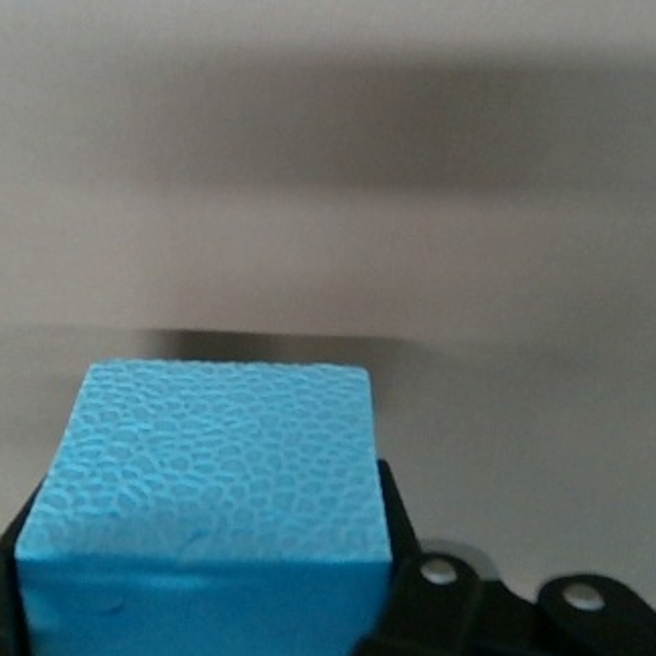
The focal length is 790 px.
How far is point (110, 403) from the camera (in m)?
0.156
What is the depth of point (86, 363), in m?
0.205
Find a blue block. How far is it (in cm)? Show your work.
Position in the image: (203, 545)
Opposite edges: (25, 528), (385, 528)
Span in the image = 385 - 25 = 360 px
True span: about 5.7 cm
Distance = focal length * true span / span in the image = 790 * 5.7 / 360 = 12.5 cm
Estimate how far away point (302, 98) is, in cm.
17.8
